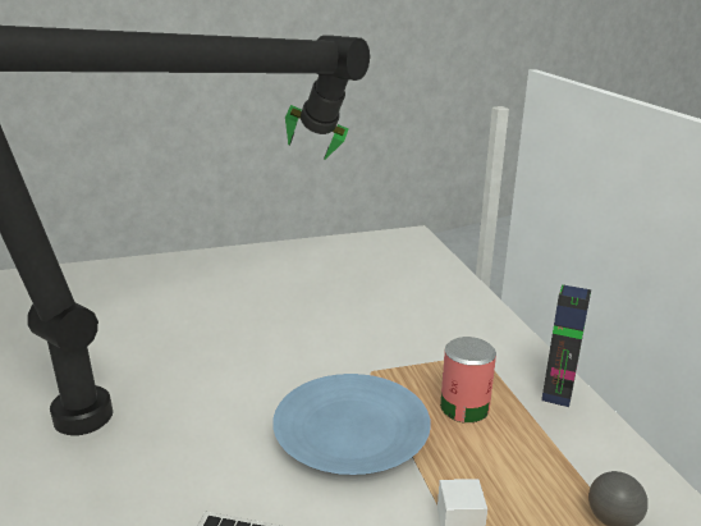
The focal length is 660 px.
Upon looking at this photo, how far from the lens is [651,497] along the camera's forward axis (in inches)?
33.57

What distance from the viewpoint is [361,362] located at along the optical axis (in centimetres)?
112.9

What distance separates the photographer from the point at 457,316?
1.275m

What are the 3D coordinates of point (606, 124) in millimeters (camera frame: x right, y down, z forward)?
(519, -279, 1355)

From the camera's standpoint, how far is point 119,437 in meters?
0.950

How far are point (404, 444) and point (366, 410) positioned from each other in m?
0.101

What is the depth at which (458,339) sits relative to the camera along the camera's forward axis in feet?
3.233

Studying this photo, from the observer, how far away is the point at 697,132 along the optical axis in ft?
3.703

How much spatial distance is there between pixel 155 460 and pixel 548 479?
0.535m

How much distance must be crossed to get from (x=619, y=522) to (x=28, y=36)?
2.885 feet

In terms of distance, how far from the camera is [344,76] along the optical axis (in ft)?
3.475

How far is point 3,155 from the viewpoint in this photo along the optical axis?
2.515ft

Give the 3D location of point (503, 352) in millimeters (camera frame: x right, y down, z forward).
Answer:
(268, 158, 1161)

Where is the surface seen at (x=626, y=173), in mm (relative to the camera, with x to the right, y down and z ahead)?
(542, -175, 1314)

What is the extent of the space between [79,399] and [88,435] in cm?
5.5

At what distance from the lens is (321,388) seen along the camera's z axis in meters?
1.033
